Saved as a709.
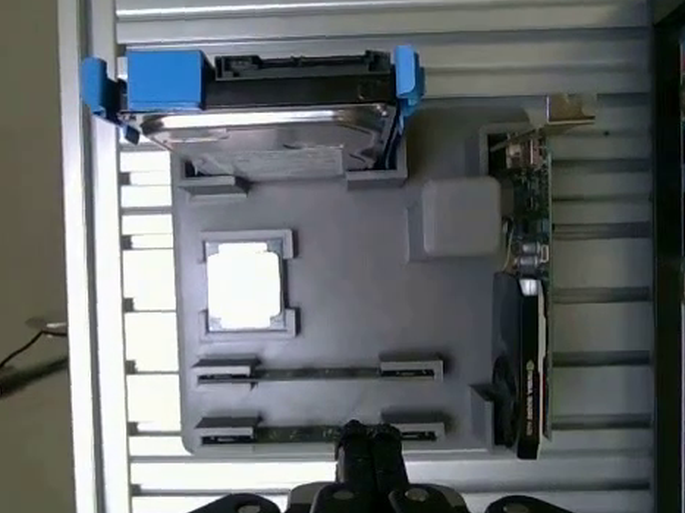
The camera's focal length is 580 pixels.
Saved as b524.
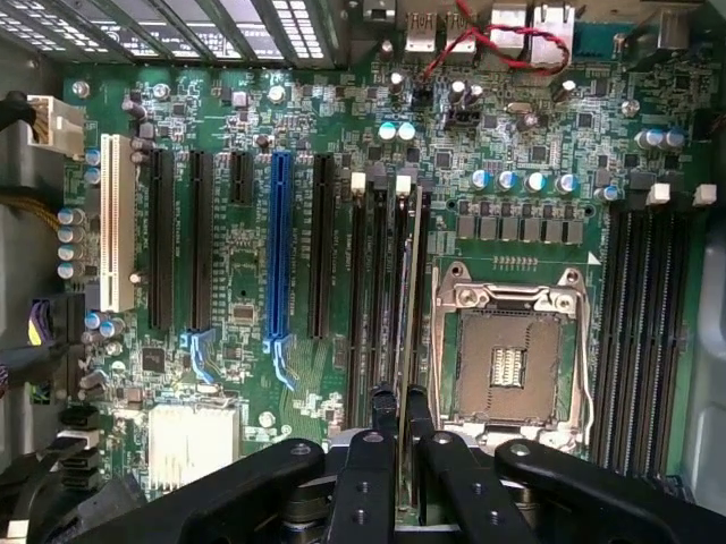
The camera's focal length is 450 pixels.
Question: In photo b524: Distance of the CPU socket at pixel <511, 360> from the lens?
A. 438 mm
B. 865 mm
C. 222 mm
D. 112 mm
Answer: C

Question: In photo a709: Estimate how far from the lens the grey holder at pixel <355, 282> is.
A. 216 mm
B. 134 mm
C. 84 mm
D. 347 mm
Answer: D

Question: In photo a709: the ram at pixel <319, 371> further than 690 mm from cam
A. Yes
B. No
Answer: B

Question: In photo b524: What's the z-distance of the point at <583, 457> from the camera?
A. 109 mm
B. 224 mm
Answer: B

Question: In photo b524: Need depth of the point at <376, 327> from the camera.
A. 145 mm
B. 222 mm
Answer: B

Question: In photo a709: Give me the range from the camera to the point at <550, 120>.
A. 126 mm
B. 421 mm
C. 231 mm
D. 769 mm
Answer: C

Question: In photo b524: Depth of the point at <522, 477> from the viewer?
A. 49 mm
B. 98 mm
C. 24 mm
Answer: B

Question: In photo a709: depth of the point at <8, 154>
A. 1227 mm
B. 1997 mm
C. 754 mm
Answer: A

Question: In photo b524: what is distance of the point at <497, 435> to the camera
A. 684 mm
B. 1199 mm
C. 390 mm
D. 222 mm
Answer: D

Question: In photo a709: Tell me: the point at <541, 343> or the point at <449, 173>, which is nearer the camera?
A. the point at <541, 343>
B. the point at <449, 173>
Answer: A

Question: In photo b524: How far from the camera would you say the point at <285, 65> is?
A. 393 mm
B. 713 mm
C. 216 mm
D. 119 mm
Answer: C

